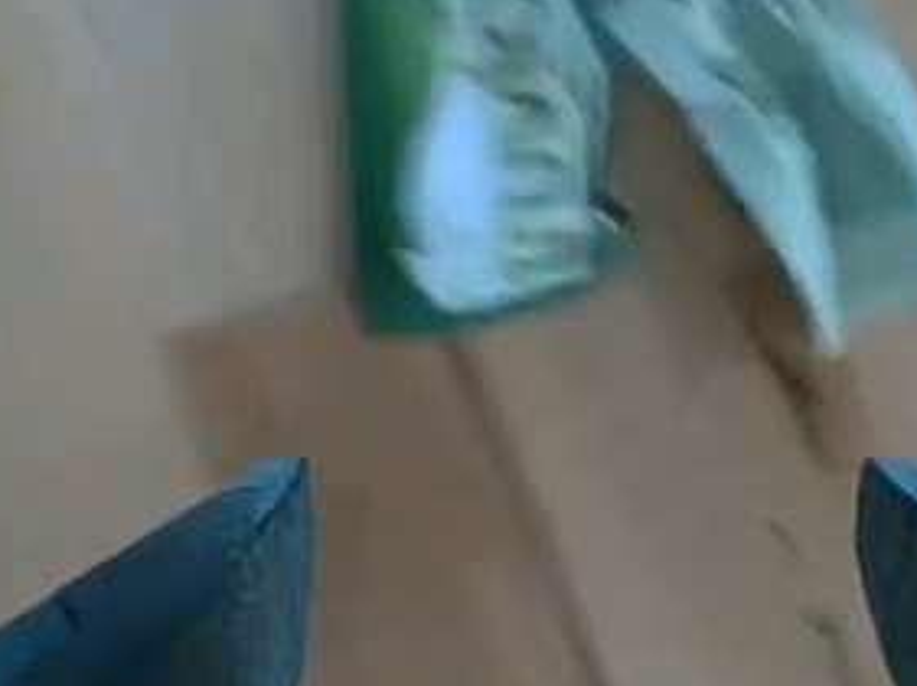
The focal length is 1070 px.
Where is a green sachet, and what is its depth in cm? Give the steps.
Pixel: (478, 83)
Endpoints: (350, 136), (607, 122)
Apparent size = √((607 - 350)² + (136 - 122)²) = 257 px
Actual size ≈ 3.3 cm
Depth = focal length × actual size / apparent size = 1070 × 3.3 / 257 = 13.7 cm
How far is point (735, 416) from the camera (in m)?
0.145
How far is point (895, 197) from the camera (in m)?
0.137
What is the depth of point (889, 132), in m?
0.136
